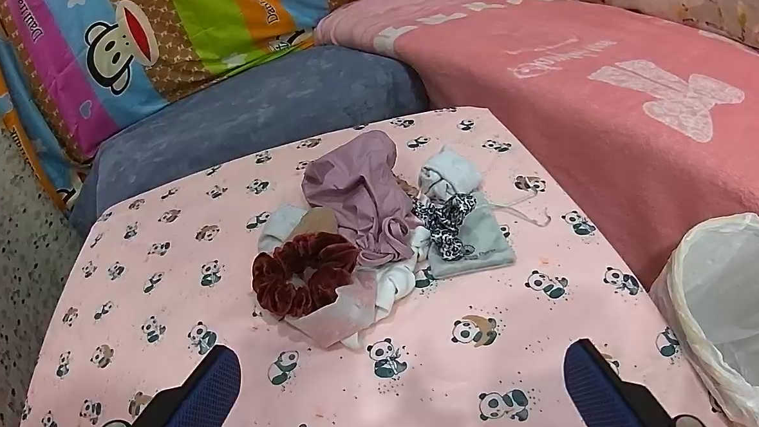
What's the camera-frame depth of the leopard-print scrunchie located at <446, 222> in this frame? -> about 35.1 cm
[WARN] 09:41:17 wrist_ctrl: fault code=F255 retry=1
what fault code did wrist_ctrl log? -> F255
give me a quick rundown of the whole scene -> A small heap of fabric items, including a dark red scrunchie and a mauve cloth, sits on a pink panda-print surface. Behind it are a blue padded piece and a colorful cartoon monkey print, with a pink blanket-covered surface and a white-lined bin to the right. Two dark gripper tips show at the bottom edge.
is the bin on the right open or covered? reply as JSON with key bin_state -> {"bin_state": "open"}
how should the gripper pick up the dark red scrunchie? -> Pinch one side of the ring gently and lift slowly so it doesn't drag the cloth under it along.
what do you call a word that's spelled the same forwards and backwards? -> It's called a palindrome, like "level".
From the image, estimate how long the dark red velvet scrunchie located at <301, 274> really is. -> about 8.7 cm
